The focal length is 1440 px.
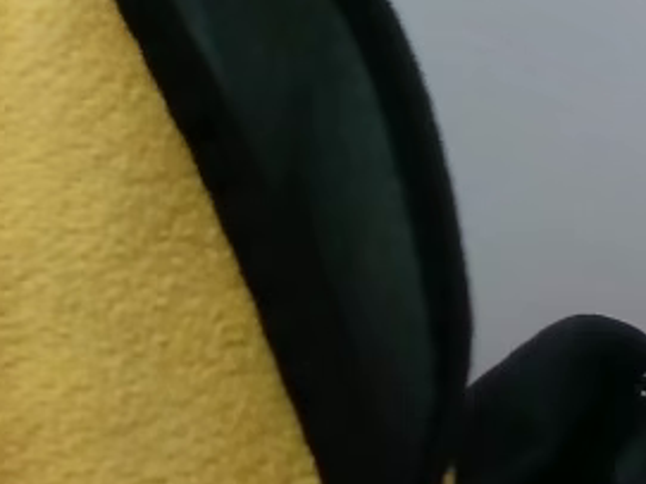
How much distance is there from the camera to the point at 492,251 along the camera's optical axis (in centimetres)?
72.6

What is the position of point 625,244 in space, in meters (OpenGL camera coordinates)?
(0.155, -0.001, -0.739)

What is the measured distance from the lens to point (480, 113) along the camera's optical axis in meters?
0.72

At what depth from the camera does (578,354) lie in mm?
494

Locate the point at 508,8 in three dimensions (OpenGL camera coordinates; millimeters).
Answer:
(92, 116, -727)

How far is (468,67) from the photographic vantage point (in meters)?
0.72

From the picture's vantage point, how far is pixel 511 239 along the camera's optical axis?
72.8cm

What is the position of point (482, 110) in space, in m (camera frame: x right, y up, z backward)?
(0.080, 0.065, -0.725)

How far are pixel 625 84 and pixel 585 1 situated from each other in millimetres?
47

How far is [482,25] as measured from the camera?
2.376 ft

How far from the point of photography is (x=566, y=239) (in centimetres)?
73.3

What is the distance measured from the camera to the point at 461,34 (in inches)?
28.44

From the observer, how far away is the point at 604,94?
0.74 meters
